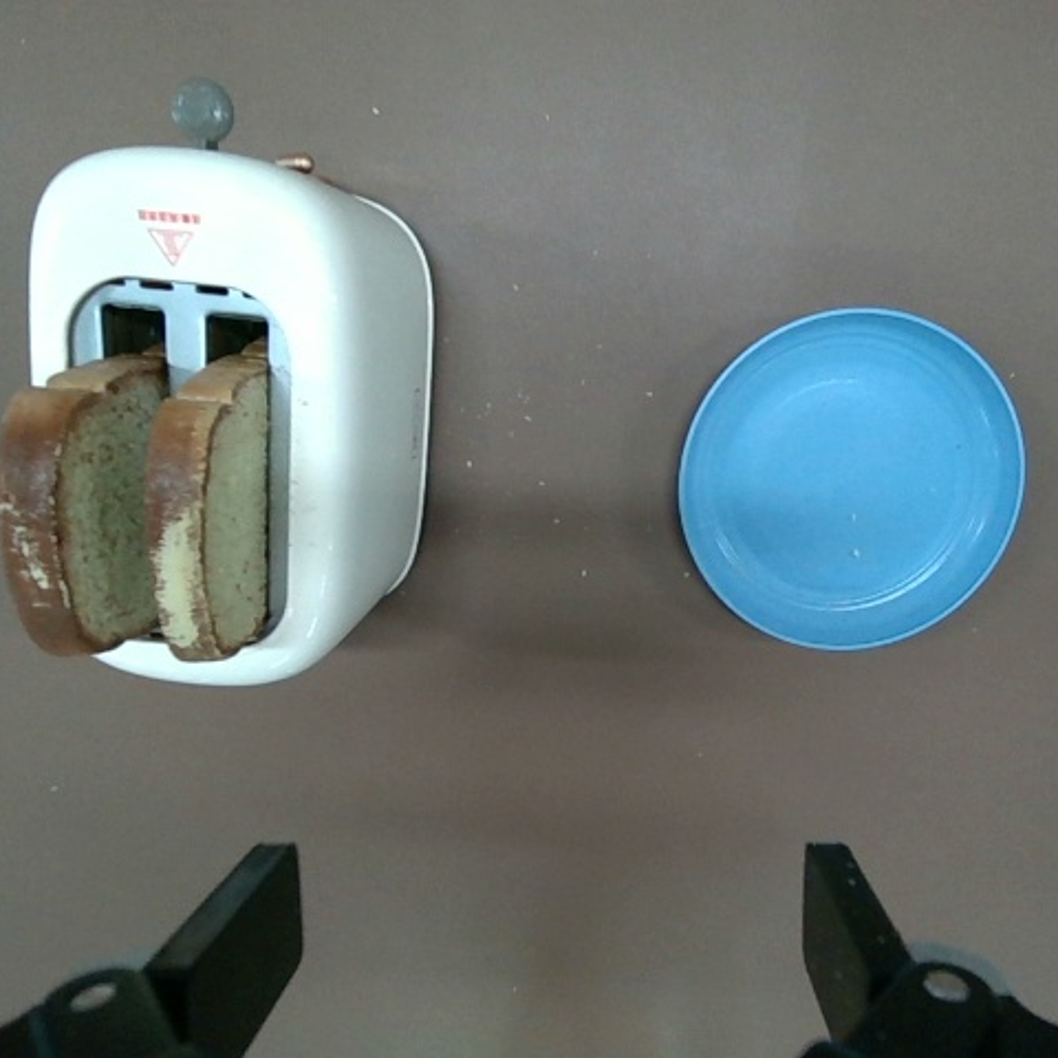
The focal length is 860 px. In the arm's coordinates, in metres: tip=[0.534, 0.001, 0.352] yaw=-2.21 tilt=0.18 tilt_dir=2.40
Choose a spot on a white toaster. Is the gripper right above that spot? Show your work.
White toaster: at (358, 375)
Going straight down, the gripper lands at: (601, 483)
Error right in the picture ≈ -0.096 m
Error up in the picture ≈ 0.077 m
Picture right, in the arm's axes = (cos(yaw), sin(yaw)) = (cos(-2.21), sin(-2.21)) = (-0.597, -0.803)
Picture up, in the arm's axes = (-sin(yaw), cos(yaw)) = (0.803, -0.597)
Move = error right × picture right + error up × picture up = -0.096 × (-0.597, -0.803) + 0.077 × (0.803, -0.597) = (0.119, 0.031) m
Goal = tip + move = (0.534, 0.001) + (0.119, 0.031) = (0.653, 0.032) m
Length of the move = √(0.119² + 0.031²) = 0.123 m
Lined up (within 0.02 m)? 0.123 ≥ 0.02, so no
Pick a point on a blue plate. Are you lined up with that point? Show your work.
Blue plate: at (854, 474)
Going straight down, the gripper lands at: (601, 483)
Error right in the picture ≈ 0.149 m
Error up in the picture ≈ 0.004 m
Picture right, in the arm's axes = (cos(yaw), sin(yaw)) = (cos(-2.21), sin(-2.21)) = (-0.597, -0.803)
Picture up, in the arm's axes = (-sin(yaw), cos(yaw)) = (0.803, -0.597)
Move = error right × picture right + error up × picture up = 0.149 × (-0.597, -0.803) + 0.004 × (0.803, -0.597) = (-0.086, -0.122) m
Goal = tip + move = (0.534, 0.001) + (-0.086, -0.122) = (0.448, -0.121) m
Length of the move = √((-0.086)² + (-0.122)²) = 0.149 m
Lined up (within 0.02 m)? 0.149 ≥ 0.02, so no
